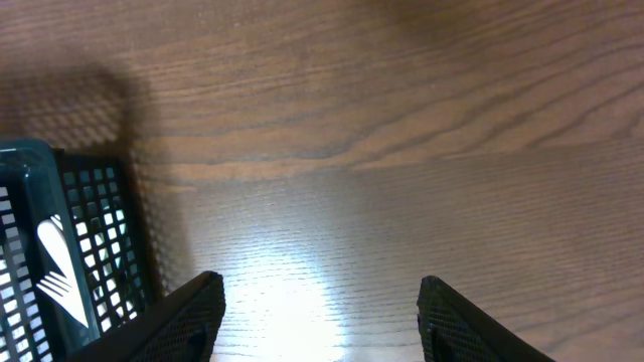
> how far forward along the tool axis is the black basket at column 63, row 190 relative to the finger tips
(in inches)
4.7 inches
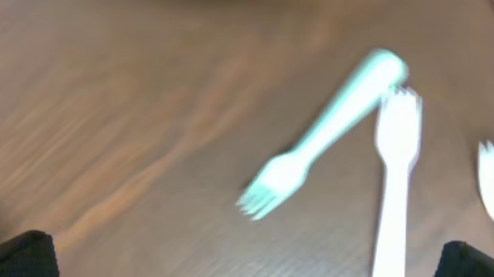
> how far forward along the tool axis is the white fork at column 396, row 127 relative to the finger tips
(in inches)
7.9 inches
